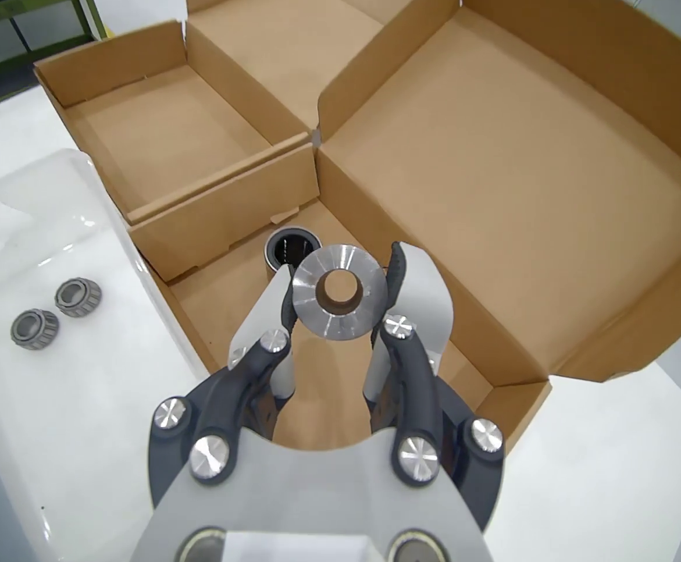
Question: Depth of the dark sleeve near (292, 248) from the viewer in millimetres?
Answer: 254 mm.

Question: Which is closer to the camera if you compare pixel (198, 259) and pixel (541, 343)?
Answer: Pixel (541, 343).

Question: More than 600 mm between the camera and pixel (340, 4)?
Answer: No.

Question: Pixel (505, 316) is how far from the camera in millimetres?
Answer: 242 mm.

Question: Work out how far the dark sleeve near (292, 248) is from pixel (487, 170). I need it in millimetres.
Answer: 191 mm.

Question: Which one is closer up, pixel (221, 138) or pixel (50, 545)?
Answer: Pixel (50, 545).

